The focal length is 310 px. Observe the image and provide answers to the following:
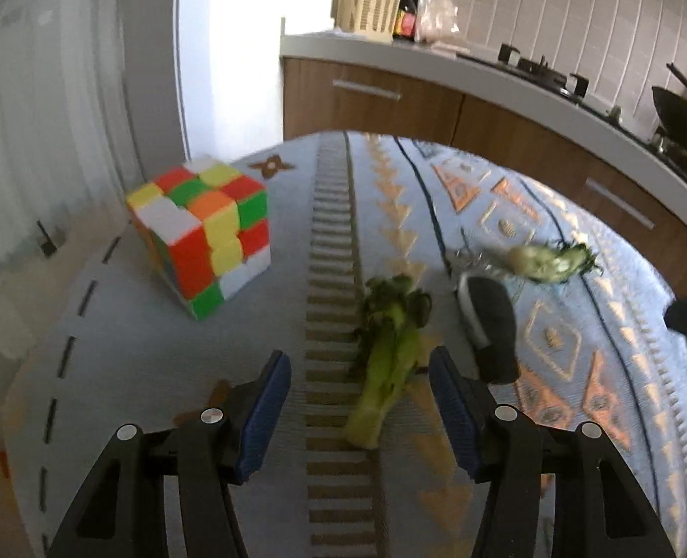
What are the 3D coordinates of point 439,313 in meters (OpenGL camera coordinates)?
(0.054, -0.019, -0.166)

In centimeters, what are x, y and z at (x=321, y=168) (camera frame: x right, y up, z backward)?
(-1.9, 9.2, -24.3)

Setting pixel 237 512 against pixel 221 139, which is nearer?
pixel 237 512

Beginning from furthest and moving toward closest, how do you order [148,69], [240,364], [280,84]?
1. [280,84]
2. [148,69]
3. [240,364]

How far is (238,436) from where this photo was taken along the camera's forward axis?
0.230 ft

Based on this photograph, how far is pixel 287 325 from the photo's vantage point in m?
0.152

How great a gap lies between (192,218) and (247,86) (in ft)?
1.789

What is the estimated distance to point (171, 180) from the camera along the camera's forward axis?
0.434ft

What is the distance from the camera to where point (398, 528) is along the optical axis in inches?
3.63

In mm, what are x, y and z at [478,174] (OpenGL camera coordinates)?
(138, 109, -281)

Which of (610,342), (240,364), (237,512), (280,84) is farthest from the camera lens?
(280,84)

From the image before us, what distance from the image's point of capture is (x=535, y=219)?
0.232 metres

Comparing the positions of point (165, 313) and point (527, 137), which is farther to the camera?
point (527, 137)

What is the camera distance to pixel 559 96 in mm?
329

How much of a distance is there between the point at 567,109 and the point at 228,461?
0.498 m

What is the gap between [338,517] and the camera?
0.312ft

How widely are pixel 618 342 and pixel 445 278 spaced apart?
156mm

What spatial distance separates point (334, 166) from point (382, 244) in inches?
3.79

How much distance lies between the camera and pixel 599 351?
6.10 inches

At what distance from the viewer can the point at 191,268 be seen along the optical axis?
122mm

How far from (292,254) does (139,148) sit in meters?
0.773

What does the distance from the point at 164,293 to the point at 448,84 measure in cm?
46.7

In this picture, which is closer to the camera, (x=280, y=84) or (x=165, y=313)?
(x=165, y=313)
